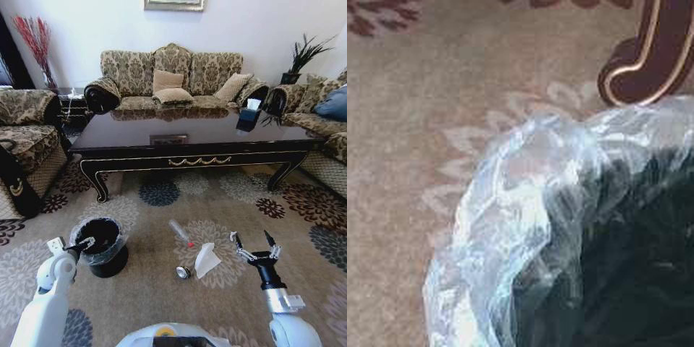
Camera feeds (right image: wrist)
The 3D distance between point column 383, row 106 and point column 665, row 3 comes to 31.0 cm.
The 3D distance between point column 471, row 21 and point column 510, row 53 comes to 8.3 cm.
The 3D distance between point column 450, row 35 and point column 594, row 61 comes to 18.4 cm.
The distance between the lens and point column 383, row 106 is 67.3 cm.
